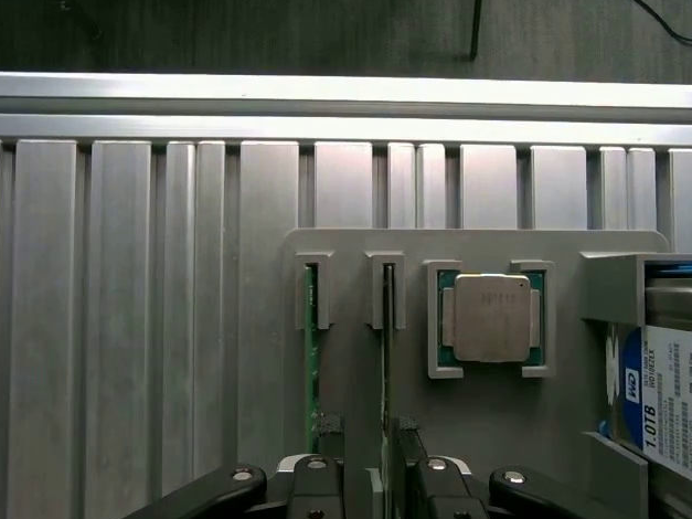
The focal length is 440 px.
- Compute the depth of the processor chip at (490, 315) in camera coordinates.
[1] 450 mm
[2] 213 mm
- [2] 213 mm
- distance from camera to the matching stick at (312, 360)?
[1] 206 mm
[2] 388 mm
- [1] 206 mm
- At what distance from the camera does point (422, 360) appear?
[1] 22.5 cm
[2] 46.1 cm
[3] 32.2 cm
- [1] 22.5 cm
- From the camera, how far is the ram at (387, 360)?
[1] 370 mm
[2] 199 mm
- [2] 199 mm
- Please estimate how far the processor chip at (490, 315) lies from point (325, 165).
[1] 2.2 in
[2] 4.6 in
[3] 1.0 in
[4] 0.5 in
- [2] 4.6 in
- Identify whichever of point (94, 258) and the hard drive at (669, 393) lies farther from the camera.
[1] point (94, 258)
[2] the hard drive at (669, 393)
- [1] point (94, 258)
